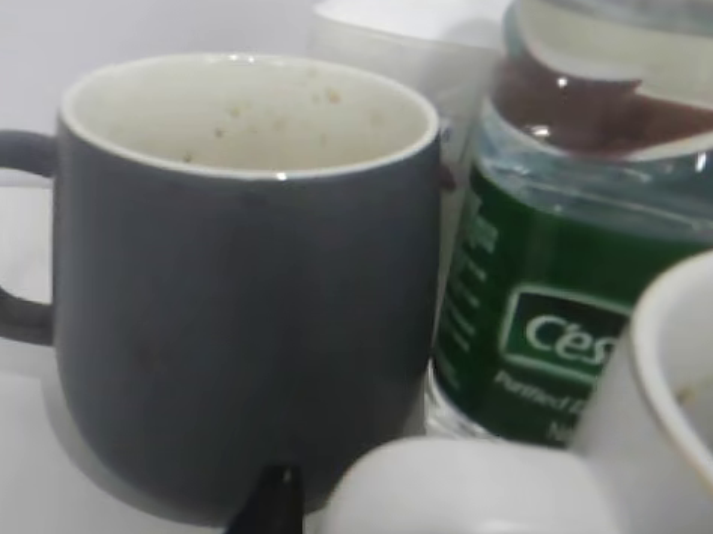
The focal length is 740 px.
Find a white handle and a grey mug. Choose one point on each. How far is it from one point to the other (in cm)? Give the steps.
White handle: pixel (473, 503), depth ≈ 7.6 cm
Grey mug: pixel (233, 285), depth ≈ 12.9 cm
Difference across the image ≈ 3.9 cm
Depth difference = 12.9 - 7.6 = 5.3 cm
Distance = √(difference across the image² + depth difference²) = √(3.9² + 5.3²) = 6.6 cm
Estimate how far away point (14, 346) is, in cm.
21.5
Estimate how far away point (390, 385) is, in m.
0.16
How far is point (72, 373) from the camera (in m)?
0.16
